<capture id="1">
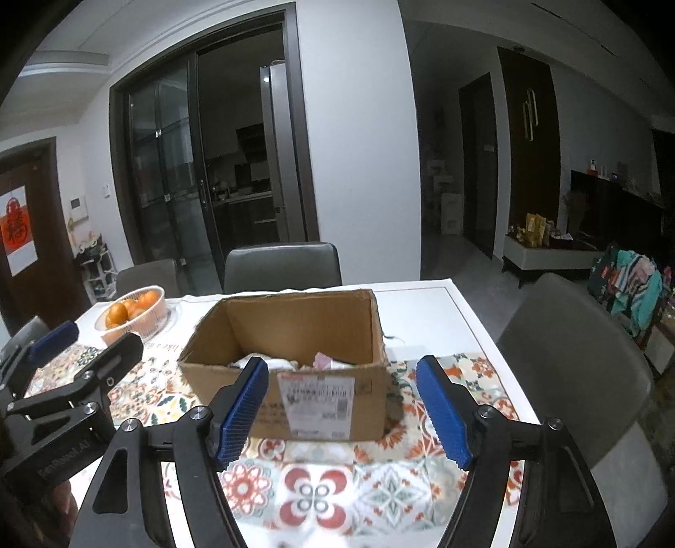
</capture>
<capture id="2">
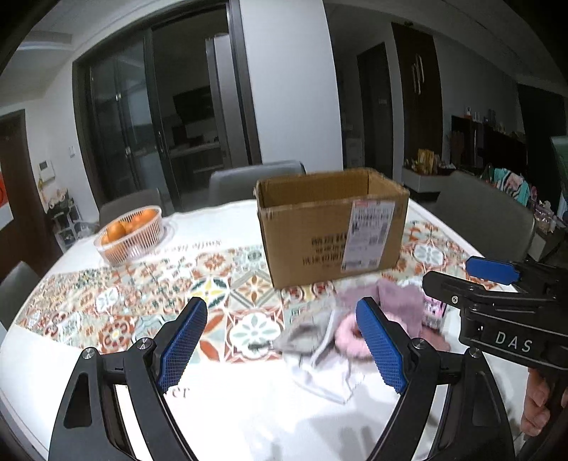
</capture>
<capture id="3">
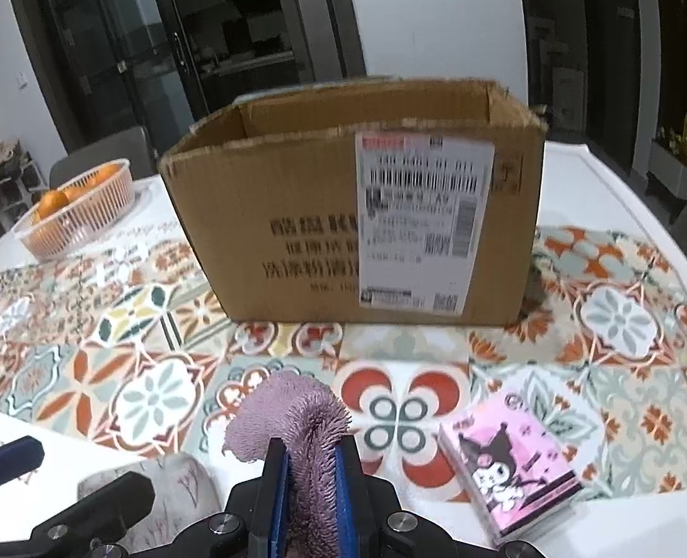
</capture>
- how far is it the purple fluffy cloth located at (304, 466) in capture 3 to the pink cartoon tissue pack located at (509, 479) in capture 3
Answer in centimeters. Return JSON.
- {"result_cm": 10.7}
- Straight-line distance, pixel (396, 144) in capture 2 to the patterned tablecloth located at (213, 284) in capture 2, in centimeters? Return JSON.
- {"result_cm": 279.7}
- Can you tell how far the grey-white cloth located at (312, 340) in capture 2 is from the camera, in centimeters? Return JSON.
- {"result_cm": 23.1}
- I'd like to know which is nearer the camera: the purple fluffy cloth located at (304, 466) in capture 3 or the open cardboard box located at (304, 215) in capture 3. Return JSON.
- {"result": "purple fluffy cloth"}
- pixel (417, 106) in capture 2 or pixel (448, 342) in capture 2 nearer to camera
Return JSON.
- {"result": "pixel (448, 342) in capture 2"}
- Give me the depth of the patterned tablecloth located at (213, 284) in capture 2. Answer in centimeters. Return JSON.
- {"result_cm": 39.5}
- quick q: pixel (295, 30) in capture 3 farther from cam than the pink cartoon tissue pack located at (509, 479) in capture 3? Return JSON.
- {"result": true}
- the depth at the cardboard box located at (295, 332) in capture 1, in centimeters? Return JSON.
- {"result_cm": 38.4}
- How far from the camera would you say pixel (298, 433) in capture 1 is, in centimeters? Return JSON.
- {"result_cm": 28.7}
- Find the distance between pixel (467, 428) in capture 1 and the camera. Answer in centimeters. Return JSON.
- {"result_cm": 6.9}
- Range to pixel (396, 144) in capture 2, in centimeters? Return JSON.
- {"result_cm": 228.9}
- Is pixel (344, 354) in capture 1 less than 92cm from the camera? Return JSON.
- {"result": true}
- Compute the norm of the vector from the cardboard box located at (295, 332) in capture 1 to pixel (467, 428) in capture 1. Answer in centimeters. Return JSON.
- {"result_cm": 33.4}
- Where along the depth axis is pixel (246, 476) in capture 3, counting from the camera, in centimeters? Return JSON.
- {"result_cm": 19.9}
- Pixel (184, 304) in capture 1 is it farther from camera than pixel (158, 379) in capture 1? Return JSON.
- {"result": true}
